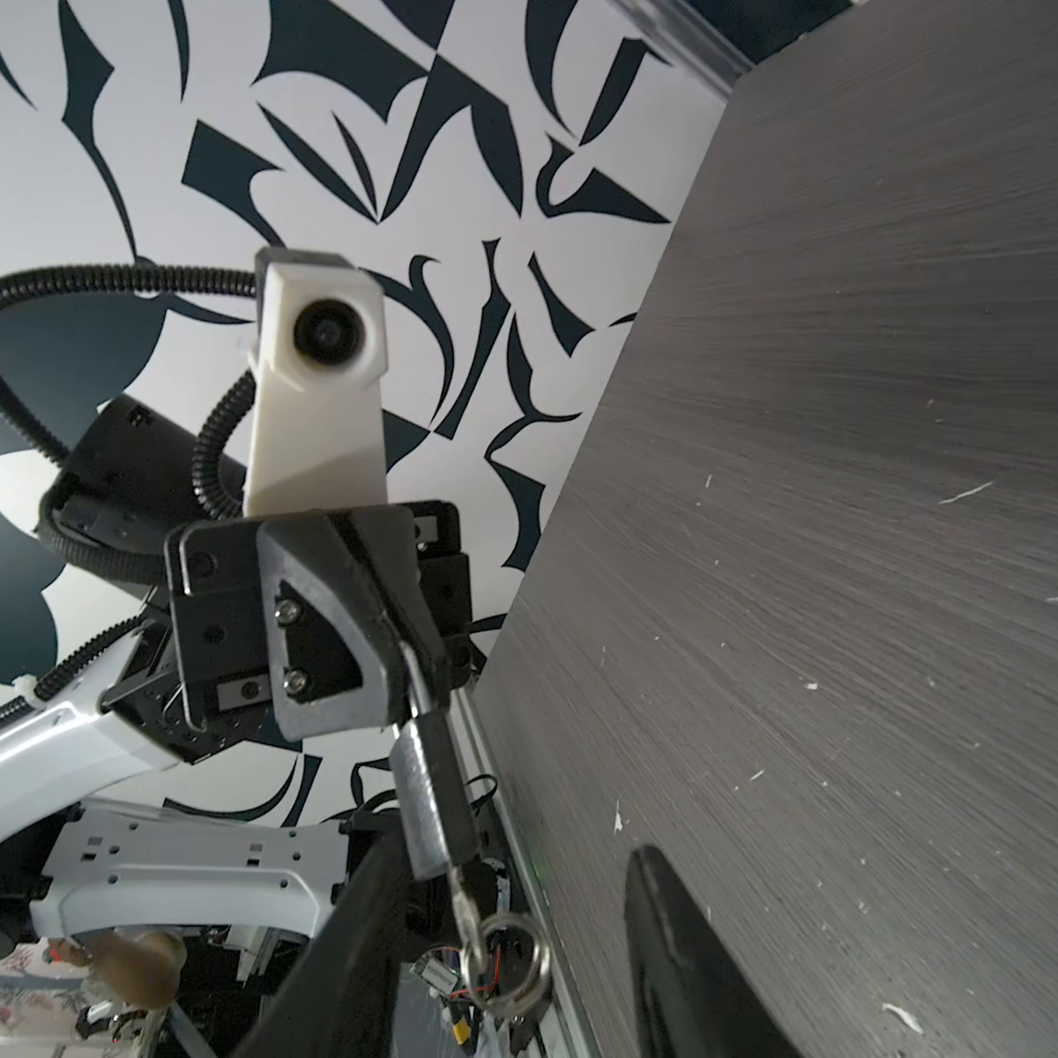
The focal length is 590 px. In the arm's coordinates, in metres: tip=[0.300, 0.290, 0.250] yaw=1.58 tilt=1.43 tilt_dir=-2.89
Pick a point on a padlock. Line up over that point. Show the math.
Padlock: at (432, 787)
Going straight down, the gripper lands at: (509, 873)
Error right in the picture ~ -0.026 m
Error up in the picture ~ 0.023 m
Picture right, in the arm's axes = (cos(yaw), sin(yaw)) = (cos(1.58), sin(1.58)) = (-0.009, 1.000)
Picture up, in the arm's axes = (-sin(yaw), cos(yaw)) = (-1.000, -0.009)
Move = error right * picture right + error up * picture up = -0.026 * (-0.009, 1.000) + 0.023 * (-1.000, -0.009) = (-0.023, -0.026) m
New position = tip + move = (0.300, 0.290) + (-0.023, -0.026) = (0.277, 0.264) m
Length of the move = sqrt((-0.023)**2 + (-0.026)**2) = 0.035 m
Lined up already (within 0.02 m)? 0.035 >= 0.02, so no
